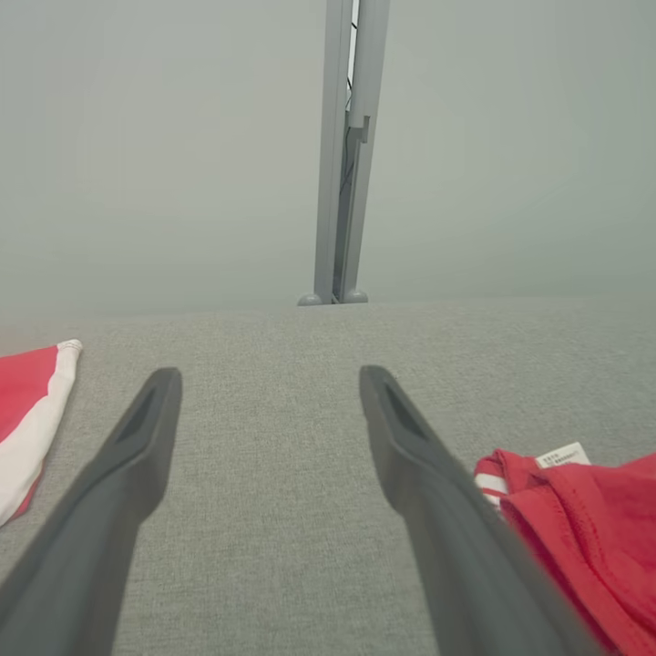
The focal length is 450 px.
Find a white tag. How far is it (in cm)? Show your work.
Position in the image: (568, 454)
Edges: (537, 457), (585, 453)
Size in the image = √((585 − 537)² + (457 − 453)²) = 48 px
Physical size ≈ 2.3 cm
Distance = focal length × physical size ÷ size in the image = 450 × 2.3 ÷ 48 = 21.6 cm
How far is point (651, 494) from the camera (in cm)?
17.9
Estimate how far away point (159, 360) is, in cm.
35.3
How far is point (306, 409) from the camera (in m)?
0.292
